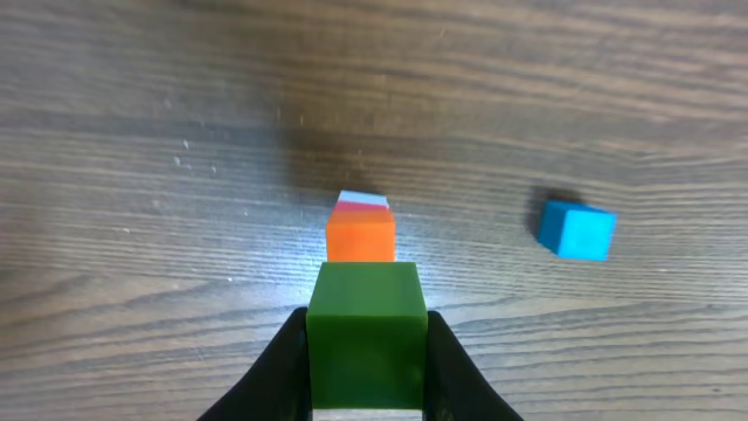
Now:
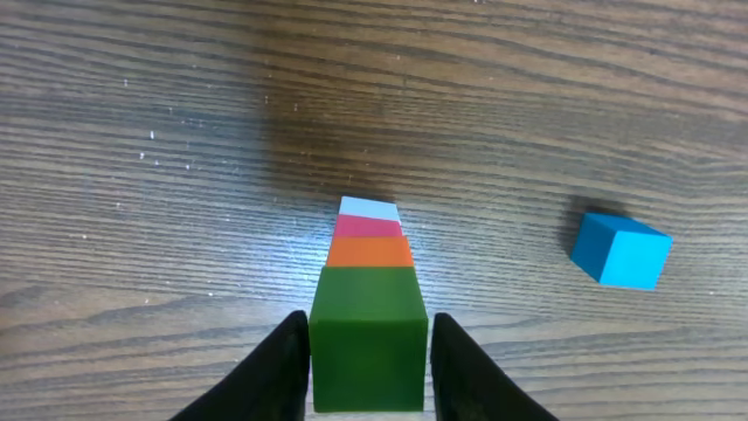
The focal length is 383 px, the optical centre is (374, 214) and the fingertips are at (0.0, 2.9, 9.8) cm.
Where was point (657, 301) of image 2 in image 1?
[616, 278]
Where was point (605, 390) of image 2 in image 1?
[580, 364]
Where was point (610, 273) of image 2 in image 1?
[565, 246]
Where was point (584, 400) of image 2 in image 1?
[563, 374]
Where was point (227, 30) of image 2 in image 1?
[248, 61]
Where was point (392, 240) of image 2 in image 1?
[381, 225]
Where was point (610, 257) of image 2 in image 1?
[564, 234]
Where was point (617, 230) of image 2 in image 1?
[568, 210]
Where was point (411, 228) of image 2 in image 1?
[400, 217]
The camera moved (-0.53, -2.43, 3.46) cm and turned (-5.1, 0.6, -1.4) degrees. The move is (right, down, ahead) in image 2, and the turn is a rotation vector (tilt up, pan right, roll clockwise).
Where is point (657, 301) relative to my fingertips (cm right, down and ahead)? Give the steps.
Match in image 1: (616, 278)
Lens distortion: small
With the camera's turn undone = (616, 278) rotated by (5.1, -0.6, 1.4) degrees = (607, 249)
Disparity in y = 249 - 301 = -52 px
Pixels from centre = 249 - 214 = 35 px
Depth = (focal length × move down - pixels from centre × move ahead) / disparity = (383 × (-2.43) - 35 × 3.46) / (-52) = (-930.69 - 121.1) / (-52) = -1051.79 / (-52) = 20.2 cm
Right of the camera ≈ 15.1 cm
Down from the camera ≈ 4.6 cm
Offset = (right, down, depth) - fingertips = (15.1, 4.6, 20.2) - (0.0, 2.9, 9.8) = (15.1, 1.7, 10.4) cm
Would closing now pinch that exact spot? no
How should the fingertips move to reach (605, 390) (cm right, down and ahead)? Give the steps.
Match in image 1: (580, 364)
Lens distortion: small
With the camera's turn undone = (580, 364) rotated by (5.1, -0.6, 1.4) degrees = (566, 330)
Disparity in y = 330 - 390 = -60 px
Pixels from centre = 330 - 214 = 116 px
Depth = (focal length × move down - pixels from centre × move ahead) / disparity = (383 × (-2.43) - 116 × 3.46) / (-60) = (-930.69 - 401.36) / (-60) = -1332.05 / (-60) = 22.2 cm
Right of the camera ≈ 13.6 cm
Down from the camera ≈ 10.3 cm
Offset = (right, down, depth) - fingertips = (13.6, 10.3, 22.2) - (0.0, 2.9, 9.8) = (13.6, 7.4, 12.4) cm
Would closing now pinch that exact spot? no
